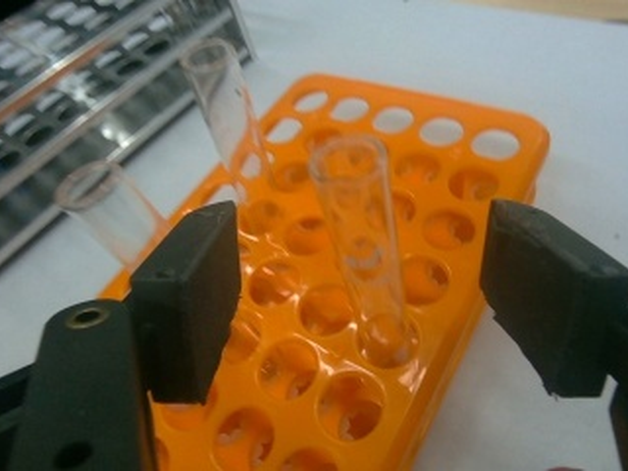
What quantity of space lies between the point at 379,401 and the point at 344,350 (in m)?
0.018

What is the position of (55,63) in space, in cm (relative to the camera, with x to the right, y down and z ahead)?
(-13.9, -9.3, 23.5)

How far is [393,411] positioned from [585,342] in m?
0.060

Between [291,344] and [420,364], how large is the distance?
40 millimetres

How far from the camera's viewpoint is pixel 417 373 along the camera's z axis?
0.394ft

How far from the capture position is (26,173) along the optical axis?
0.797 ft

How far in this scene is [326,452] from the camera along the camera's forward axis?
11.4 cm

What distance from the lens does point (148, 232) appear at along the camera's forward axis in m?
0.097

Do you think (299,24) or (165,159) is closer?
(165,159)

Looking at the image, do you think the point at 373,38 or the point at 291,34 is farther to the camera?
the point at 291,34

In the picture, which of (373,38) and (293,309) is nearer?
(293,309)

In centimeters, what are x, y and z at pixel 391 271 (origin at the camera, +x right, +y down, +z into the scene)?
(1.8, 0.9, 10.0)

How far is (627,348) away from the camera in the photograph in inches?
2.57

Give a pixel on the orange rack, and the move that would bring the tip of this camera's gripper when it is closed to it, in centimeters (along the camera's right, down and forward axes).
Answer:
(493,138), offset (6.2, -4.7, 6.4)

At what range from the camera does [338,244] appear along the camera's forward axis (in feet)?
0.306

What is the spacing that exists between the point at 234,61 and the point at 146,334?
7.7 cm

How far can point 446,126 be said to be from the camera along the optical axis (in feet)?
0.614

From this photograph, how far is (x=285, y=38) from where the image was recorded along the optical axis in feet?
1.112
